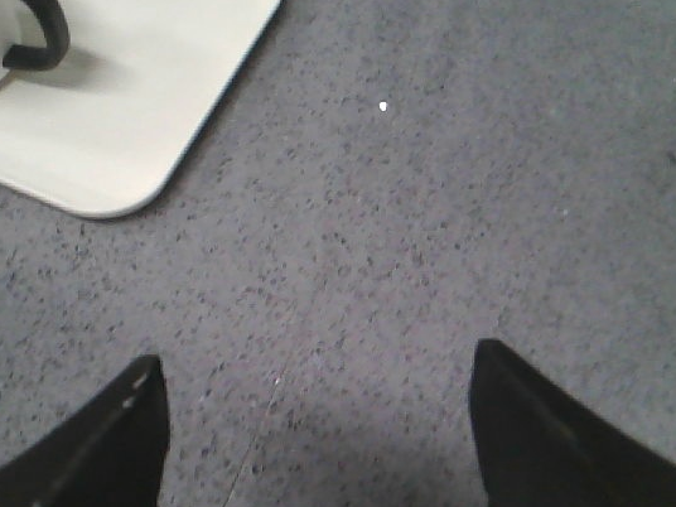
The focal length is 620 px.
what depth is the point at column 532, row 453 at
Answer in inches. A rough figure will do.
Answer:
4
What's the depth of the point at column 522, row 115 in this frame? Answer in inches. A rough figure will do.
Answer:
15
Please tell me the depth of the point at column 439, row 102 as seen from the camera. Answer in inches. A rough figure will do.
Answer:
15
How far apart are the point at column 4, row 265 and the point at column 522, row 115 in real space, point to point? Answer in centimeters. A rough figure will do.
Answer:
30
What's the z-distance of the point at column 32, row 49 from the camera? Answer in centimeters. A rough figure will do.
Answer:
32
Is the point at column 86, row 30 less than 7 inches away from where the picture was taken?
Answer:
No
